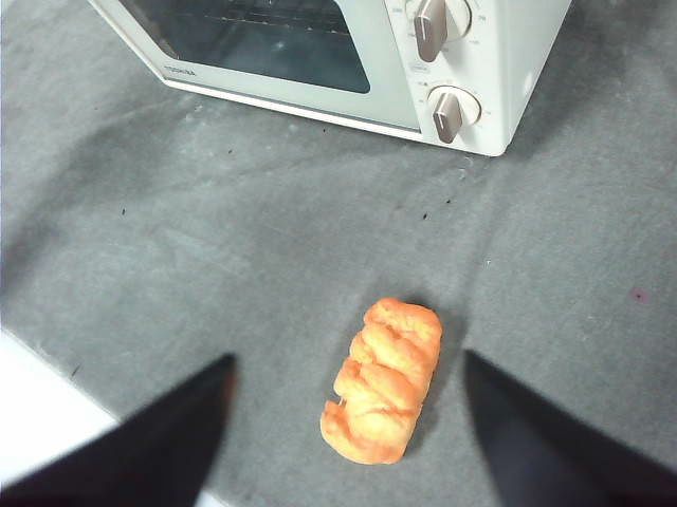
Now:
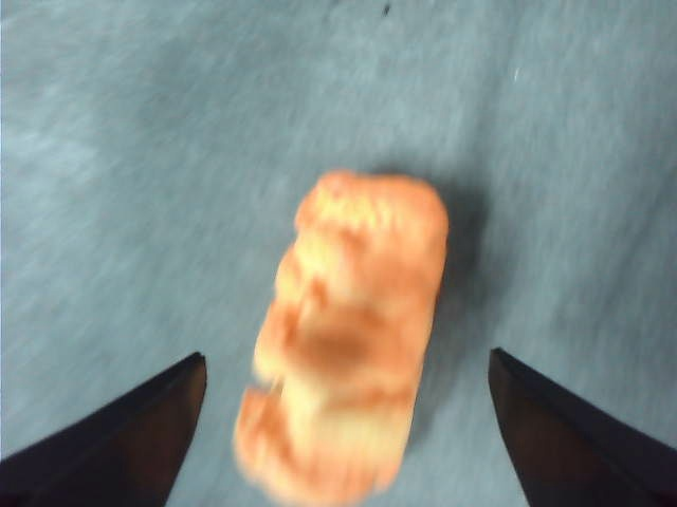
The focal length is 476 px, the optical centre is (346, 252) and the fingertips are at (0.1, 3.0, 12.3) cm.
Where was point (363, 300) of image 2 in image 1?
[394, 362]
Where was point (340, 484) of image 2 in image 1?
[371, 450]
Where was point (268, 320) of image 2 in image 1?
[344, 366]
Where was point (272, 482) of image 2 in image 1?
[336, 446]
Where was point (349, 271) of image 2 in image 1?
[389, 347]
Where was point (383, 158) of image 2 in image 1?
[413, 293]
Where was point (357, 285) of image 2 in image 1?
[392, 354]
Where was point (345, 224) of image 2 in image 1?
[389, 324]
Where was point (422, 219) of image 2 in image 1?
[428, 328]
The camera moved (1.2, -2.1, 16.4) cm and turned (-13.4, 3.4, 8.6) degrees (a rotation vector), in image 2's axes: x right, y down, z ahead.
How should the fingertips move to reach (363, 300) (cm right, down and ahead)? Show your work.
Same point in image 1: (394, 362)
Lens distortion: small
Corrected for the turn = (394, 362) rotated by (13.4, -3.4, -8.6) degrees = (372, 243)
Parallax in y = 243 - 300 = -57 px
Pixels from centre = 243 - 252 = -9 px
Depth = (focal length * move down - pixels from centre * move ahead) / parallax = (476 * (-2.1) - (-9) * 16.4) / (-57) = (-999.6 - (-147.6)) / (-57) = -852 / (-57) = 14.9 cm
Right of the camera = (x - centre x) * depth / focal length = (363 - 346) * 14.9 / 476 = 0.5 cm
Down from the camera = (y - centre y) * depth / focal length = (300 - 252) * 14.9 / 476 = 1.5 cm
From the fingertips = (right, down, depth) - fingertips = (0.5, 1.5, 14.9) - (0.1, 3.0, 12.3) = (0.4, -1.5, 2.6) cm
Between the fingers? no
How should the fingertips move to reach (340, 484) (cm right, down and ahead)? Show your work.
Same point in image 1: (371, 450)
Lens distortion: small
Corrected for the turn = (371, 450) rotated by (13.4, -3.4, -8.6) degrees = (361, 326)
Parallax in y = 326 - 484 = -158 px
Pixels from centre = 326 - 252 = 74 px
Depth = (focal length * move down - pixels from centre * move ahead) / parallax = (476 * (-2.1) - 74 * 16.4) / (-158) = (-999.6 - 1213.6) / (-158) = -2213.2 / (-158) = 14.0 cm
Right of the camera = (x - centre x) * depth / focal length = (340 - 346) * 14.0 / 476 = -0.2 cm
Down from the camera = (y - centre y) * depth / focal length = (484 - 252) * 14.0 / 476 = 6.8 cm
From the fingertips = (right, down, depth) - fingertips = (-0.2, 6.8, 14.0) - (0.1, 3.0, 12.3) = (-0.3, 3.8, 1.7) cm
Between the fingers? no
